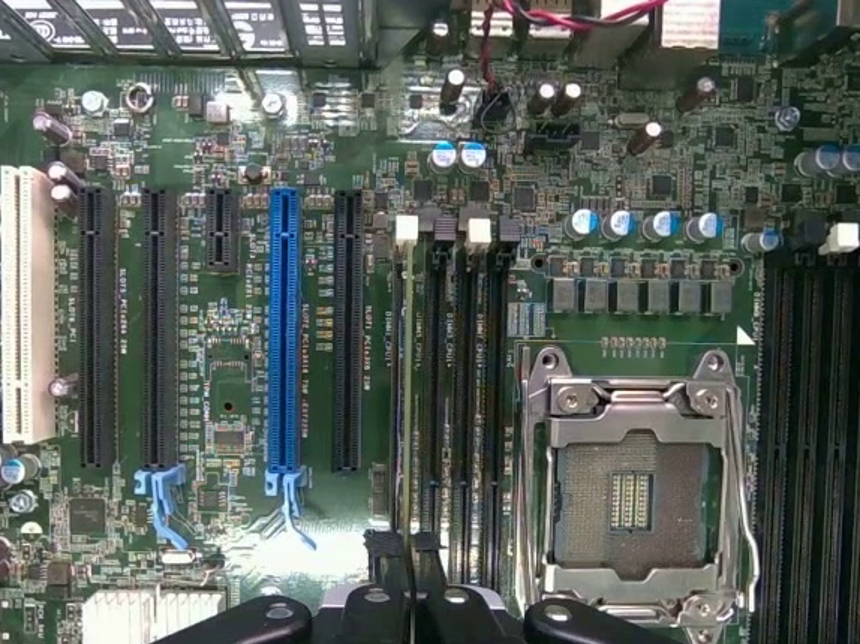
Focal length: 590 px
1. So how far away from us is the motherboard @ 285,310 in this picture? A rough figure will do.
7 in.
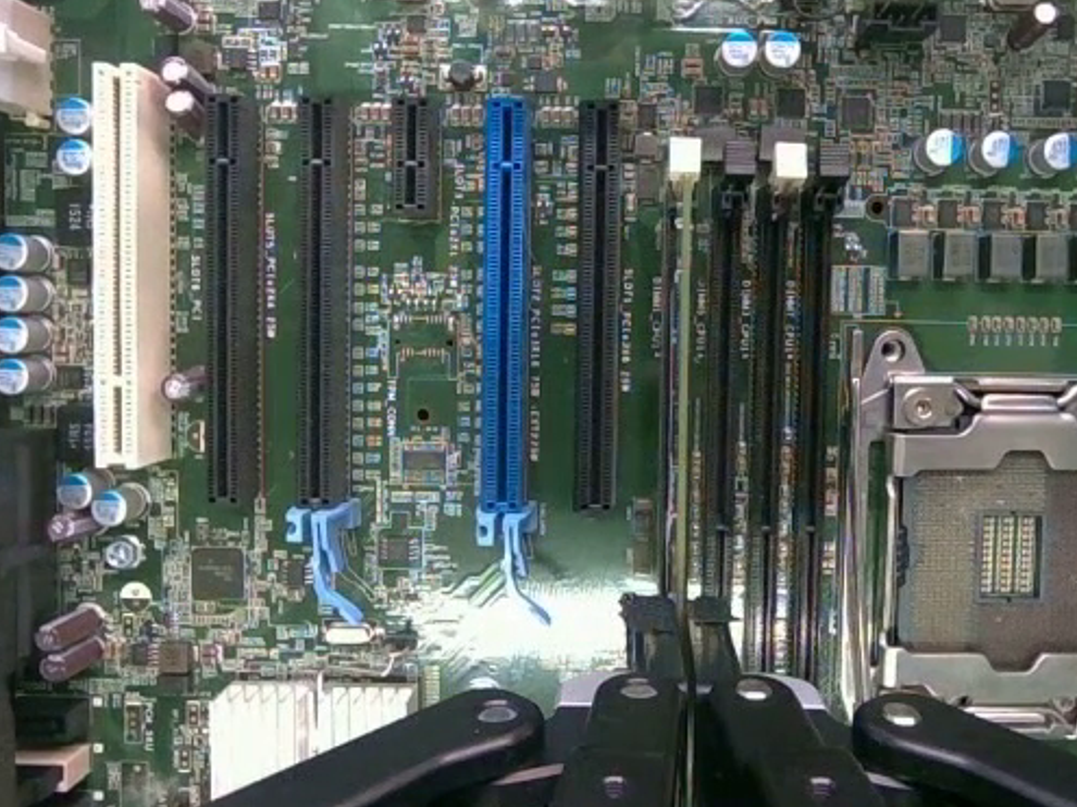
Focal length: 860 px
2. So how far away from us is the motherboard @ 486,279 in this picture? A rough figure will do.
7 in.
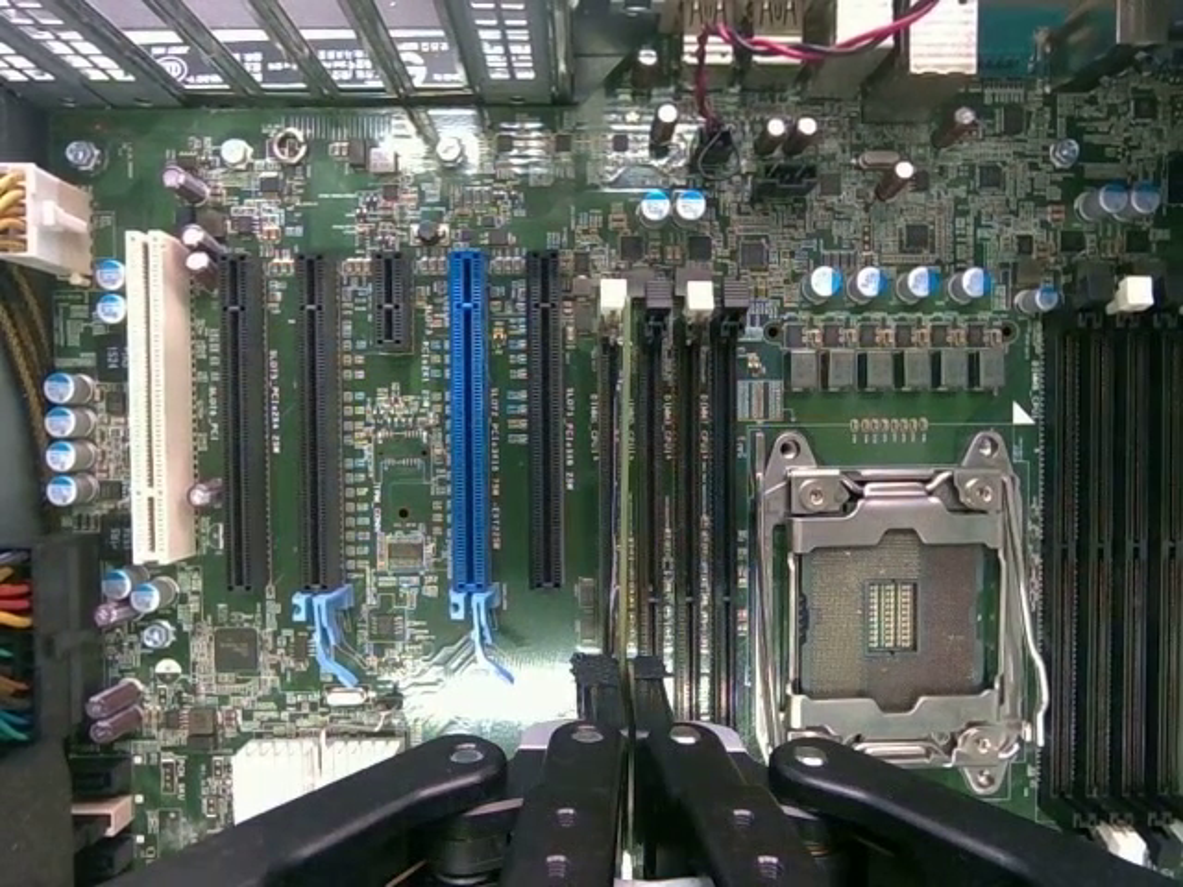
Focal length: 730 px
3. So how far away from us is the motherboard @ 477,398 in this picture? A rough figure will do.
8 in.
